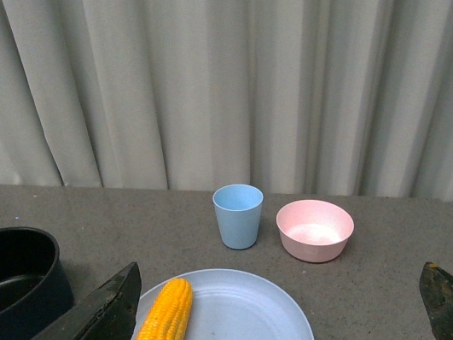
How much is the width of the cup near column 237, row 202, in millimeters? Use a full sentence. A gripper closing on the cup near column 237, row 202 needs an opening of about 64 millimeters.
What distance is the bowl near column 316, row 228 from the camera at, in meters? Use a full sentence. The distance between the lens and the bowl near column 316, row 228 is 0.576 meters.
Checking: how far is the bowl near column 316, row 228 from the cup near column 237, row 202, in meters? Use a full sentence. distance from the bowl near column 316, row 228 to the cup near column 237, row 202 is roughly 0.142 meters
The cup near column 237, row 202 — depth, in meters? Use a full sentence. The cup near column 237, row 202 has a depth from the camera of 0.561 meters.
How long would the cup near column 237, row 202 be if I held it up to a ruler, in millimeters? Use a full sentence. Physically, the cup near column 237, row 202 is about 105 millimeters in length.
